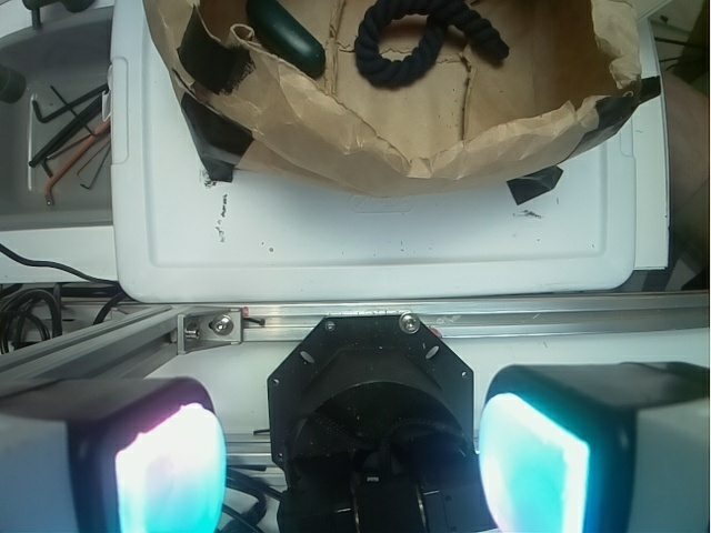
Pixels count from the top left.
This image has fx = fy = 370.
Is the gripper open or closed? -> The gripper is open, with a wide gap between its two glowing fingers.
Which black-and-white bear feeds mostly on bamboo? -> The giant panda
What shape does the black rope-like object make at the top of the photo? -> It makes a loop with a tail sticking out to one side.
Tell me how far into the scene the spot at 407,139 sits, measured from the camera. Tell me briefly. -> 28.3 cm.
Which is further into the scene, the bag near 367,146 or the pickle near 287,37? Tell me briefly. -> The pickle, it's more distant.
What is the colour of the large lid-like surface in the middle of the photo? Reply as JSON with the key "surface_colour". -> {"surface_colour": "white"}
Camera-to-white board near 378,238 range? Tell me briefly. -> Looks like 29.4 cm.
